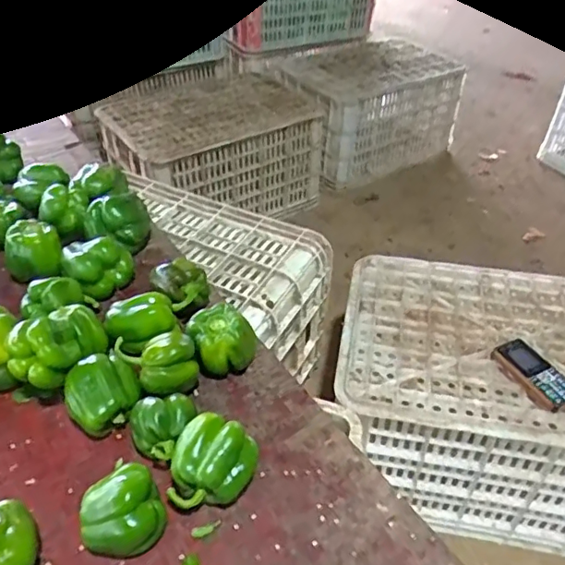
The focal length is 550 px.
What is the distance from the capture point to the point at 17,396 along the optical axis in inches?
25.07

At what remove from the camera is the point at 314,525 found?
0.554m

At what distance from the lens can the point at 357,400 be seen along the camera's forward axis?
0.739m

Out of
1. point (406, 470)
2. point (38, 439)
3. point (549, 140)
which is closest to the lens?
point (38, 439)

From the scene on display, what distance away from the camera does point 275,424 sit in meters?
0.638

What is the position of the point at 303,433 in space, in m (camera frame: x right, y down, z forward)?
(0.024, 0.174, 0.631)

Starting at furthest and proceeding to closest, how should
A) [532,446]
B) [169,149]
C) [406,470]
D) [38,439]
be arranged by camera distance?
[169,149] > [406,470] > [532,446] > [38,439]

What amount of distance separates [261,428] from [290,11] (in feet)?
4.762

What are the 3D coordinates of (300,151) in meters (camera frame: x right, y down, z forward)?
(0.047, -0.338, 1.417)

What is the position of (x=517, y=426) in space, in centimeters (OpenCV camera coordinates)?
(30.0, 18.4, 70.1)

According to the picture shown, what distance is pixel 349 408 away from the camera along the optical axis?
728mm

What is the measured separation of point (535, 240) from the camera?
149.2 cm

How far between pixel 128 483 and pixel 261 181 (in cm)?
100.0

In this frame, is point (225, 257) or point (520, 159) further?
point (520, 159)

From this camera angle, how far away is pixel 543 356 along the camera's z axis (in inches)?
30.61

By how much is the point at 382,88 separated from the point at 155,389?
4.027ft

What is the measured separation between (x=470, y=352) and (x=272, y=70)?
1.195 metres

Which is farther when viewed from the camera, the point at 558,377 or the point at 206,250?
the point at 206,250

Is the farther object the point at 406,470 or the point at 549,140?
the point at 549,140

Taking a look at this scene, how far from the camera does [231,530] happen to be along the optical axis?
1.791ft

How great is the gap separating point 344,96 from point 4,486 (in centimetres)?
129.2

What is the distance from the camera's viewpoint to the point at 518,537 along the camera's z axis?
2.756ft

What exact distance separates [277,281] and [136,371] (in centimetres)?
28.5
